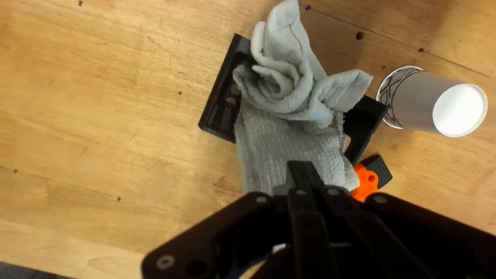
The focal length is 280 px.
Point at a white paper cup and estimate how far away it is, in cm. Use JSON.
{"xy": [436, 105], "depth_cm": 26.5}
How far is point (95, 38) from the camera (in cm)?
32.8
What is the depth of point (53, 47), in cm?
33.0
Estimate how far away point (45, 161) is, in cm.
36.9
